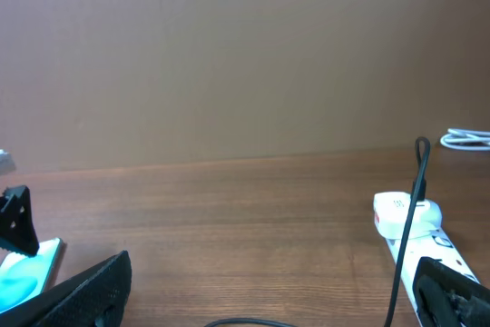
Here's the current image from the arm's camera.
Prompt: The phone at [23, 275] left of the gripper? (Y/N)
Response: Y

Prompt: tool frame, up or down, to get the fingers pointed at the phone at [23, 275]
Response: down

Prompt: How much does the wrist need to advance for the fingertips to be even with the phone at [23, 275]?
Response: approx. 20.0cm

